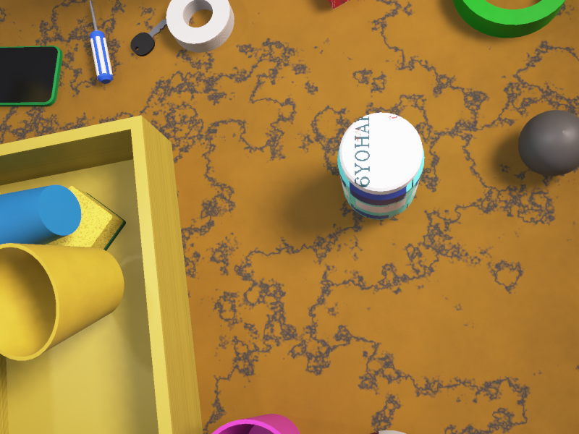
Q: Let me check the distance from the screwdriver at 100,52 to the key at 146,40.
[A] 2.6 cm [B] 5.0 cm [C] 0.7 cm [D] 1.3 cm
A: [B] 5.0 cm
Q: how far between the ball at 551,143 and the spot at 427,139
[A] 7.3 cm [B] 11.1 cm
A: [B] 11.1 cm
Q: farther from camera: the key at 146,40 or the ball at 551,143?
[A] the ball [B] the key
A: [B] the key
